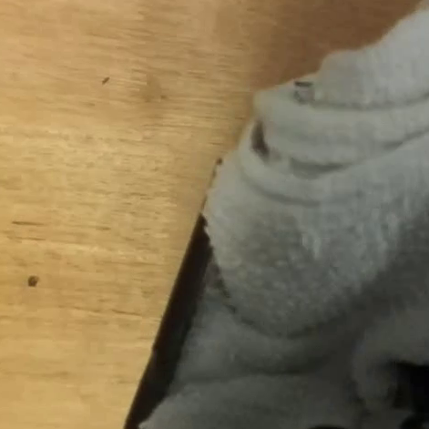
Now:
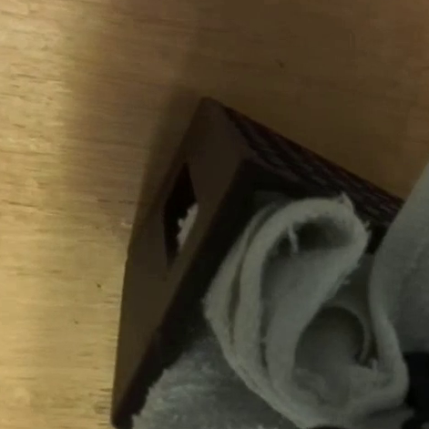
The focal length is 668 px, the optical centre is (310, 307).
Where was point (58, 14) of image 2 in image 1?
[169, 138]
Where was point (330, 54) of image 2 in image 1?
hidden
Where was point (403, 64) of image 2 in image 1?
out of view
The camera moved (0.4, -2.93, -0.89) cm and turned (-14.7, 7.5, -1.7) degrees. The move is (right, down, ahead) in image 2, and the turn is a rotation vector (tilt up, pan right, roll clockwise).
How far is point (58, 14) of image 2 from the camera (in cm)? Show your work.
Same point in image 1: (169, 138)
Lens distortion: small
Corrected for the turn = (169, 138) rotated by (14.7, -7.5, 1.7) degrees = (61, -80)
Shift in y = -80 - 14 = -94 px
Pixels from centre = -80 - 307 = -387 px
Depth = (focal length * move down - pixels from centre * move ahead) / shift = (668 * (-2.93) - (-387) * (-0.89)) / (-94) = (-1957.24 - 344.43) / (-94) = -2301.67 / (-94) = 24.5 cm
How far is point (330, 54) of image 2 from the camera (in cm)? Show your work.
Same point in image 1: hidden, so can't triangulate
Depth ~ 27.5 cm
